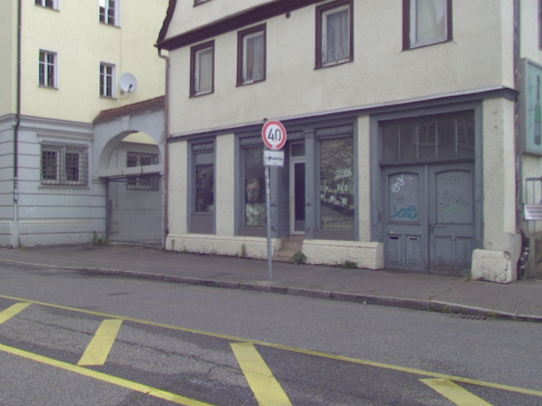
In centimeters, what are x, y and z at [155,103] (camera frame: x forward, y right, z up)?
(1806, -389, 327)

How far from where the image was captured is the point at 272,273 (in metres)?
12.2

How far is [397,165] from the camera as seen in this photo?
41.9ft

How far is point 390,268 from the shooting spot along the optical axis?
12.9 m

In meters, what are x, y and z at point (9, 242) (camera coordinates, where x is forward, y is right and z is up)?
(17.70, -8.94, -1.32)

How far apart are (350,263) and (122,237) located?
11374 millimetres

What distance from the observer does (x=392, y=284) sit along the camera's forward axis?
10.8 m

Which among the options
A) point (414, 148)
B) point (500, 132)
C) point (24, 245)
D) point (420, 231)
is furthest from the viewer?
point (24, 245)

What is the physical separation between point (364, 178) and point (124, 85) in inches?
460

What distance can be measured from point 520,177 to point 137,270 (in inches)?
328

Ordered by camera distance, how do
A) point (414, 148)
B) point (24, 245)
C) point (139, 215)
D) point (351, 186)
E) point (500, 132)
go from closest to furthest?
1. point (500, 132)
2. point (351, 186)
3. point (414, 148)
4. point (24, 245)
5. point (139, 215)

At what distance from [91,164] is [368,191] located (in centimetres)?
1172

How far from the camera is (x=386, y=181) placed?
1295 cm

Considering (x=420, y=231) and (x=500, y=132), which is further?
(x=420, y=231)

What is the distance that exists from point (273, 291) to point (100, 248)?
33.0ft

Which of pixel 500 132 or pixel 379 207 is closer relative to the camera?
pixel 500 132

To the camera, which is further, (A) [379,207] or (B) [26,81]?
(B) [26,81]

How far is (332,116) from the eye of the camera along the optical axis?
13482 mm

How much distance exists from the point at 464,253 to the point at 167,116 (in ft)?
32.3

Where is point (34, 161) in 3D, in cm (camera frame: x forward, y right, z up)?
(1855, -840, 143)

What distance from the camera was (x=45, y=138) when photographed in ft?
61.6

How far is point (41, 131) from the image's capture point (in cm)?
1872

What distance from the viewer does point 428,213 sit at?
12.3 m
